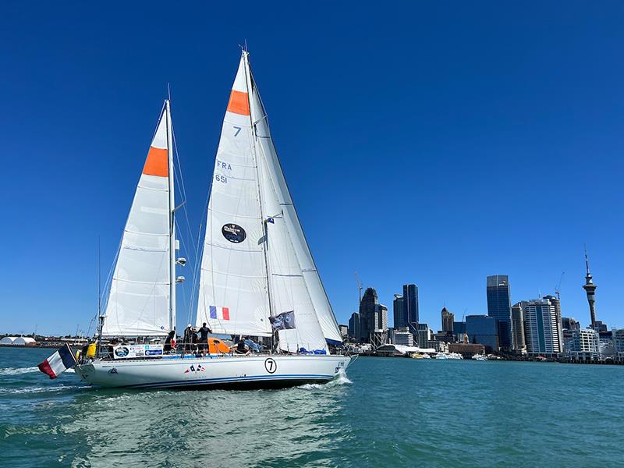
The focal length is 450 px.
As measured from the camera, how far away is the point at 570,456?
13898mm

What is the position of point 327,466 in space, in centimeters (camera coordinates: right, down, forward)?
(42, 608, 1176)

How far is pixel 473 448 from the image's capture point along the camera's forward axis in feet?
47.7

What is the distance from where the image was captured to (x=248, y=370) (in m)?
22.9

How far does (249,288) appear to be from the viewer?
27.1m

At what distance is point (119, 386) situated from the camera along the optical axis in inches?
897

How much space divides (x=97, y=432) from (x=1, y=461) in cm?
314

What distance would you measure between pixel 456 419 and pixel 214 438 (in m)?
11.6

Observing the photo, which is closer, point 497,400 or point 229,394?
point 229,394

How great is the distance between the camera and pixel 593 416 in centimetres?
2241

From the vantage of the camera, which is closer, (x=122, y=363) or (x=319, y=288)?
(x=122, y=363)

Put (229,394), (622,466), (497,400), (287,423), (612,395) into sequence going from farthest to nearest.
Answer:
1. (612,395)
2. (497,400)
3. (229,394)
4. (287,423)
5. (622,466)

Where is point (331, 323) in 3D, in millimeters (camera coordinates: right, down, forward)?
(1236, 5551, 28000)

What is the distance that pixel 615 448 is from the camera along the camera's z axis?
15.4m

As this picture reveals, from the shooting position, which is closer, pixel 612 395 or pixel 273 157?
pixel 273 157

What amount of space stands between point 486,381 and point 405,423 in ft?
113

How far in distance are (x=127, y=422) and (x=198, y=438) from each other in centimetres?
348

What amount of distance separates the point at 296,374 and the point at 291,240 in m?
8.57

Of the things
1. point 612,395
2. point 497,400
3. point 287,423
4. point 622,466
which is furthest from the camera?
point 612,395

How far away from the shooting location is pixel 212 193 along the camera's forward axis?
1085 inches

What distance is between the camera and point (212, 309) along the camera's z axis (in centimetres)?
2609

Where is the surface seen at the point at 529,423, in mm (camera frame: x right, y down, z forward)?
(9343, 8168, 19375)

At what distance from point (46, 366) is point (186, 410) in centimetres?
1151
